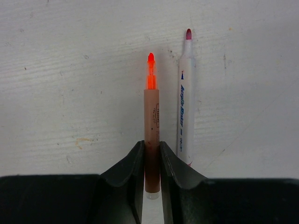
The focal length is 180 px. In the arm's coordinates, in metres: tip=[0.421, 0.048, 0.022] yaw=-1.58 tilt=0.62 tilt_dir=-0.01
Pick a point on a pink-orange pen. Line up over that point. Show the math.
Pink-orange pen: at (152, 112)
Where the gripper would land: (151, 136)
Offset right in the image ~ 0.001 m
Offset up in the image ~ 0.024 m
Image right, in the arm's axes = (cos(yaw), sin(yaw)) = (cos(-1.58), sin(-1.58)) = (-0.009, -1.000)
Image up, in the arm's axes = (-sin(yaw), cos(yaw)) = (1.000, -0.009)
Move = offset right * image right + offset up * image up = 0.001 * (-0.009, -1.000) + 0.024 * (1.000, -0.009) = (0.024, -0.001) m
Goal = tip + move = (0.421, 0.048) + (0.024, -0.001) = (0.445, 0.047) m
Length of the move = sqrt(0.024**2 + (-0.001)**2) = 0.024 m
Lined up to begin with (within 0.02 m)? 0.024 >= 0.02, so no
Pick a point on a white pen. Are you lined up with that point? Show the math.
White pen: at (186, 98)
Where the gripper would land: (151, 136)
Offset right in the image ~ 0.028 m
Offset up in the image ~ 0.031 m
Image right, in the arm's axes = (cos(yaw), sin(yaw)) = (cos(-1.58), sin(-1.58)) = (-0.009, -1.000)
Image up, in the arm's axes = (-sin(yaw), cos(yaw)) = (1.000, -0.009)
Move = offset right * image right + offset up * image up = 0.028 * (-0.009, -1.000) + 0.031 * (1.000, -0.009) = (0.031, -0.028) m
Goal = tip + move = (0.421, 0.048) + (0.031, -0.028) = (0.452, 0.020) m
Length of the move = sqrt(0.031**2 + (-0.028)**2) = 0.042 m
Lined up (within 0.02 m)? 0.042 >= 0.02, so no
